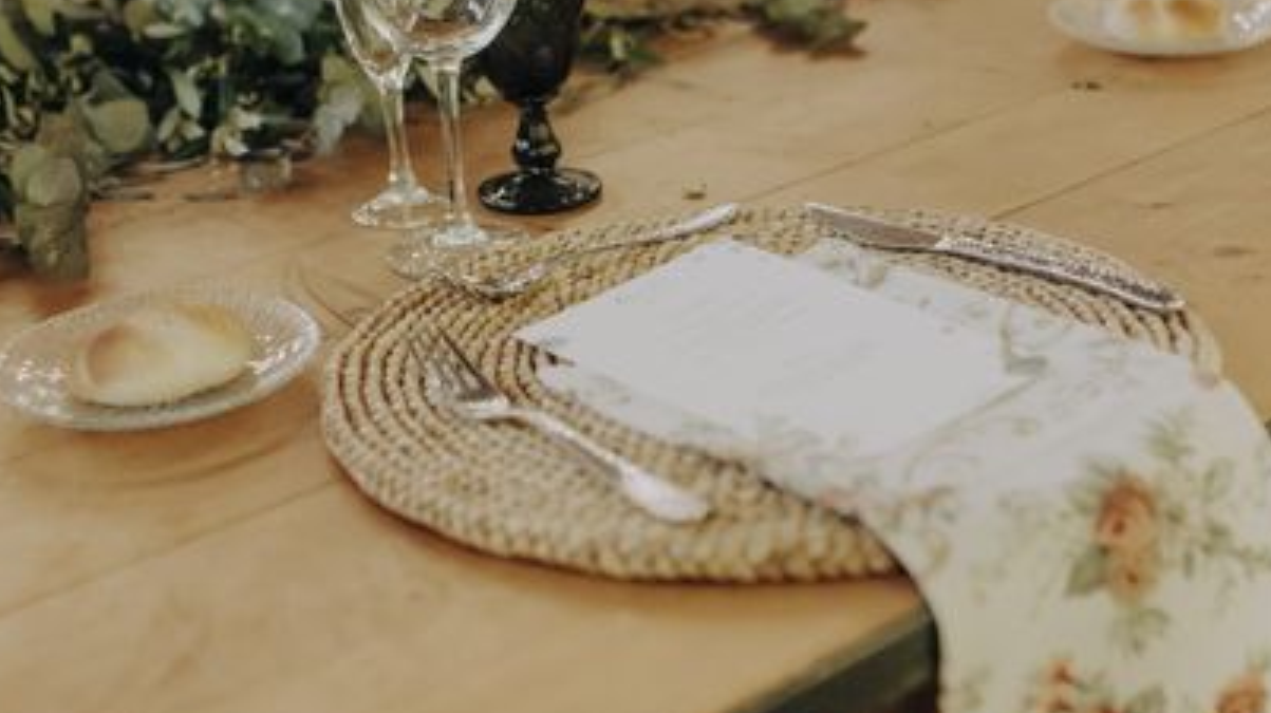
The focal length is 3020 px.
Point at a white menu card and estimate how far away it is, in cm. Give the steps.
Pixel: (781, 350)
Edge pixels: (521, 331), (1015, 381)
Apparent size = √((1015 - 521)² + (381 - 331)²) = 497 px
True size ≈ 20.0 cm
Depth = focal length × true size / apparent size = 3020 × 20.0 / 497 = 121.5 cm
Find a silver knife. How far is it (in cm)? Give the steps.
Pixel: (1000, 258)
Edge pixels: (809, 213), (1183, 302)
Apparent size = √((1183 - 809)² + (302 - 213)²) = 384 px
True size ≈ 16.3 cm
Depth = focal length × true size / apparent size = 3020 × 16.3 / 384 = 128.2 cm
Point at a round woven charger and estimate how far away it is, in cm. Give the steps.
Pixel: (575, 495)
Edge pixels: (328, 445), (1215, 362)
Apparent size = √((1215 - 328)² + (445 - 362)²) = 891 px
True size ≈ 33.9 cm
Depth = focal length × true size / apparent size = 3020 × 33.9 / 891 = 114.9 cm
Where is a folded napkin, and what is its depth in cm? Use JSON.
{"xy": [1066, 610], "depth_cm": 108.5}
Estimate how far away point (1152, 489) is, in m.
1.106
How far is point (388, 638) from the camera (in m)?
1.078
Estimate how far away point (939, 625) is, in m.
1.065
